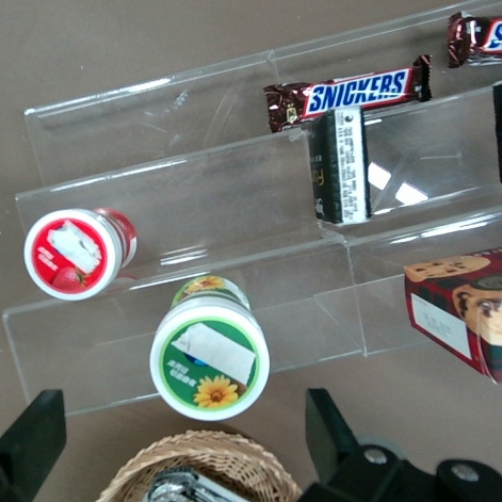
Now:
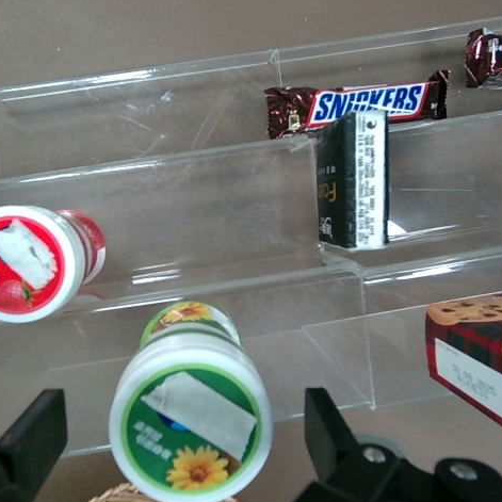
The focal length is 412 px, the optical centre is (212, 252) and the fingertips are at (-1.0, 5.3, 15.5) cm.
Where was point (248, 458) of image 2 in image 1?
[252, 383]
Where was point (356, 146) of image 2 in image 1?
[337, 138]
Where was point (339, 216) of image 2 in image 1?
[328, 197]
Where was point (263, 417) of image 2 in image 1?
[260, 352]
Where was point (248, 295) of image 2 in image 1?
[255, 268]
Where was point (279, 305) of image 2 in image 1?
[280, 274]
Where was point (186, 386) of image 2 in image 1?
[203, 333]
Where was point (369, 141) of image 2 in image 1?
[348, 132]
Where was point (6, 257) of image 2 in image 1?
[63, 250]
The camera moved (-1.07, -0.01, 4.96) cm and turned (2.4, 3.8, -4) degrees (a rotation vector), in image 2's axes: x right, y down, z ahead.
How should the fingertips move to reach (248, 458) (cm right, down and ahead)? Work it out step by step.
In image 1: (252, 383)
Lens distortion: small
Corrected for the turn = (252, 383) rotated by (-2.4, -3.8, 4) degrees = (215, 403)
Parallax in y = 403 − 458 = -55 px
Pixels from centre = 403 − 252 = 151 px
Depth = (focal length × move down − pixels from centre × move ahead) ÷ parallax = (412 × (-0.01) − 151 × 4.96) ÷ (-55) = (-4.12 − 748.96) ÷ (-55) = -753.08 ÷ (-55) = 13.7 cm
Right of the camera = (x − centre x) × depth ÷ focal length = (248 − 212) × 13.7 ÷ 412 = 1.2 cm
Down from the camera = (y − centre y) × depth ÷ focal length = (458 − 252) × 13.7 ÷ 412 = 6.8 cm
Offset = (right, down, depth) − fingertips = (1.2, 6.8, 13.7) − (-1.0, 5.3, 15.5) = (2.2, 1.5, -1.8) cm
Between the fingers? maybe
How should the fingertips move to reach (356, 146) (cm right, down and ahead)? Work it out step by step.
In image 1: (337, 138)
Lens distortion: small
Corrected for the turn = (337, 138) rotated by (-2.4, -3.8, 4) degrees = (313, 166)
Parallax in x = 313 − 356 = -43 px
Pixels from centre = 313 − 212 = 101 px
Depth = (focal length × move right − pixels from centre × move ahead) ÷ parallax = (412 × (-1.07) − 101 × 4.96) ÷ (-43) = (-440.84 − 500.96) ÷ (-43) = -941.8 ÷ (-43) = 21.9 cm
Right of the camera = (x − centre x) × depth ÷ focal length = (356 − 212) × 21.9 ÷ 412 = 7.7 cm
Down from the camera = (y − centre y) × depth ÷ focal length = (146 − 252) × 21.9 ÷ 412 = -5.6 cm
Offset = (right, down, depth) − fingertips = (7.7, -5.6, 21.9) − (-1.0, 5.3, 15.5) = (8.7, -10.9, 6.4) cm
Between the fingers? no
